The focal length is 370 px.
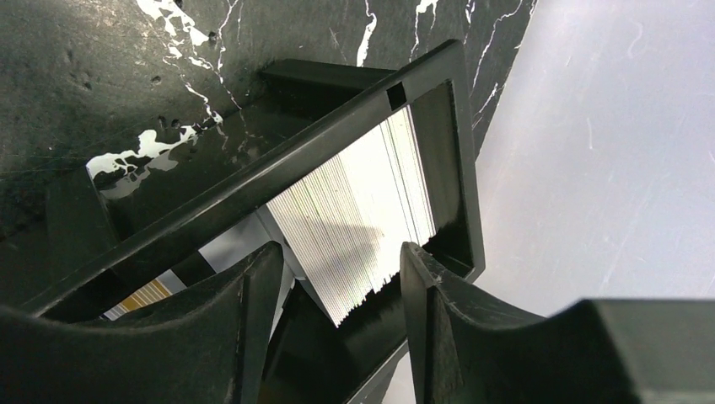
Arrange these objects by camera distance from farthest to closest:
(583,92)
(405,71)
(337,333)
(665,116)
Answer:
(583,92), (665,116), (337,333), (405,71)

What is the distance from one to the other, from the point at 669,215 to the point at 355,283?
0.223 metres

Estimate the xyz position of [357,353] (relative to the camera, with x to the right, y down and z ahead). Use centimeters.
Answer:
(0.0, 6.7, 16.6)

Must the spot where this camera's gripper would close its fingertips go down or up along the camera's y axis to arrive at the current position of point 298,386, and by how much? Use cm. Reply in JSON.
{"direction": "down", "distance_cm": 6.3}

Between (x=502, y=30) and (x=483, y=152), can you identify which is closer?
(x=502, y=30)

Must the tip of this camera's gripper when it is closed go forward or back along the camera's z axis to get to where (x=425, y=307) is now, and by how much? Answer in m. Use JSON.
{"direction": "back", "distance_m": 0.054}

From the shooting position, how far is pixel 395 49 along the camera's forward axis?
0.207 metres

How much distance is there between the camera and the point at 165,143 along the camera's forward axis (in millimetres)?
147

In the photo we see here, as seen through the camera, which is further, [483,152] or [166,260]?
[483,152]

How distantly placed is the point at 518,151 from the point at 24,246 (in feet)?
1.064

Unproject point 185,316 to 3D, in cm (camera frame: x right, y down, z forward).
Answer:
(-3.4, 2.2, 7.2)

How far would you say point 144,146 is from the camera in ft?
0.466

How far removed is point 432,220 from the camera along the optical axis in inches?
7.32

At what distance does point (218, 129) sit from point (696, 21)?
312mm

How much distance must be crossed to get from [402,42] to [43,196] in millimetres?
182

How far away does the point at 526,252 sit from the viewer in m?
0.302

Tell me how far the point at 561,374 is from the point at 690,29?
319 mm

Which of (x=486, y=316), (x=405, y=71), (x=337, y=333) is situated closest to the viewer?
(x=486, y=316)

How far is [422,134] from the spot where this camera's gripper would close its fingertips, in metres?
0.059

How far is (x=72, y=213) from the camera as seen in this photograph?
10.2 centimetres

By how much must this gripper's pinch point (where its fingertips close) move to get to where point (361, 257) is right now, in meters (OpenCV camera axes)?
(0.009, 0.005, 0.007)

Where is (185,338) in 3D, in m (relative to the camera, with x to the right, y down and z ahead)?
(-0.030, 0.024, 0.064)

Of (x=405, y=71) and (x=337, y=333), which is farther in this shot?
(x=337, y=333)

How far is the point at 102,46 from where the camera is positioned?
0.406 ft

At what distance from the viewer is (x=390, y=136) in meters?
0.143

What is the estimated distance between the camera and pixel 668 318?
0.107 feet

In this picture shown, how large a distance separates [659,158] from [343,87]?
0.245 m
